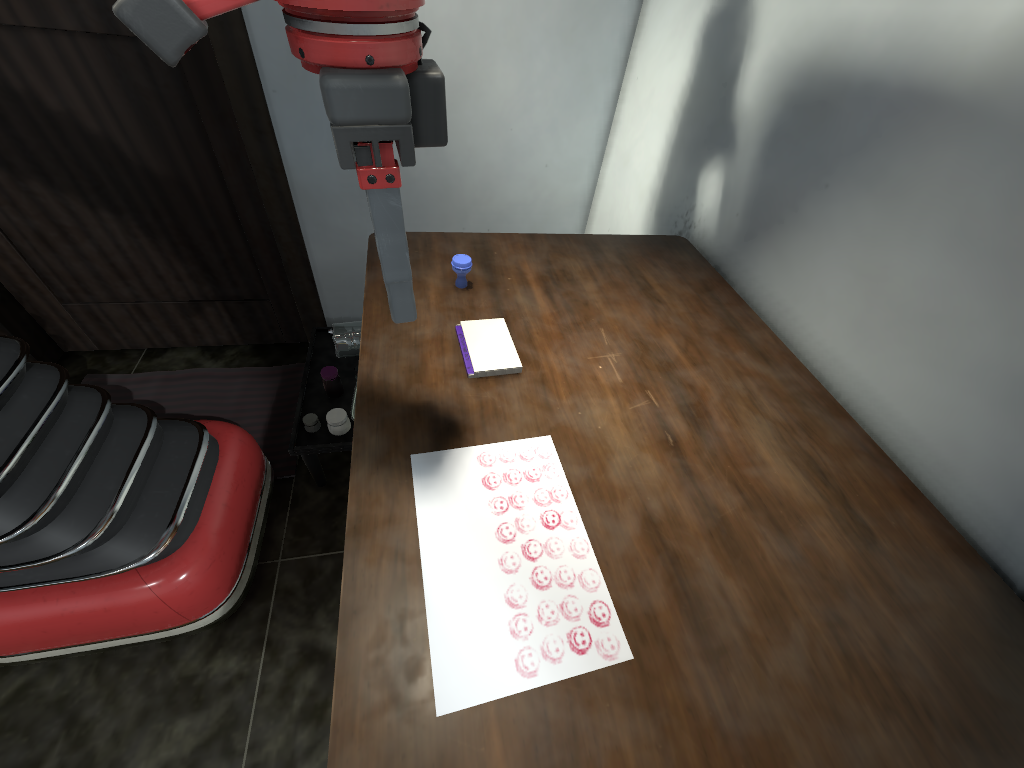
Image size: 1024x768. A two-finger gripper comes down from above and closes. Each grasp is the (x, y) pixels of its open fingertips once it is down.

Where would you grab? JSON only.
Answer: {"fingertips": [[444, 276], [477, 278]]}

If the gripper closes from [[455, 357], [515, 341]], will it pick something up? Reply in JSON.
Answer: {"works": true}

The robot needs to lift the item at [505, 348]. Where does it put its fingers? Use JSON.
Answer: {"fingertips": [[451, 352], [519, 346]]}

